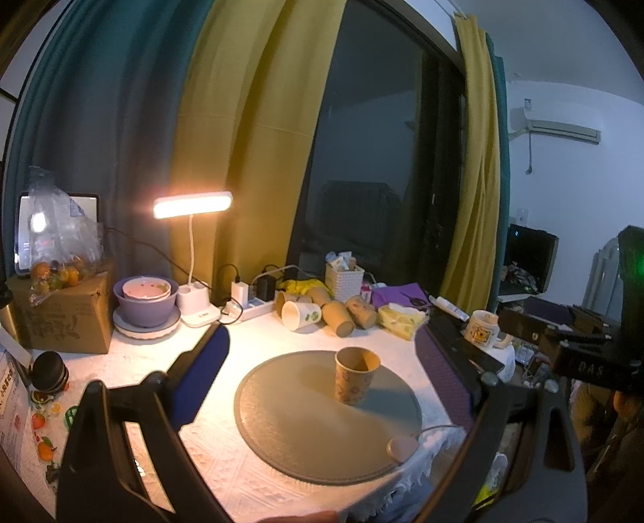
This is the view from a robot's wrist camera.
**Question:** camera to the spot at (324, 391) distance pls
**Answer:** 400 mm

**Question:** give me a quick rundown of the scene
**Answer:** A cluttered table with a pale cloth sits by a dark window with yellow and blue-green curtains. It holds a lit lamp, stacked bowls, a cardboard box with a bag of orange fruit on it, and several cups. Black gripper jaws reach in from the bottom, and an air conditioner hangs on the wall at right.

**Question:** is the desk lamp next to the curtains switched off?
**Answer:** No, it's lit.

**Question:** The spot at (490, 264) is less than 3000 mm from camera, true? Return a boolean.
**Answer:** true

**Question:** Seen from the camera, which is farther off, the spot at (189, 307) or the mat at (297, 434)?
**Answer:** the spot at (189, 307)

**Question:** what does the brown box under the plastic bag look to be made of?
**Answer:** It looks like cardboard.

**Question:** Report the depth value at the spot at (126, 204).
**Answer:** 454 mm

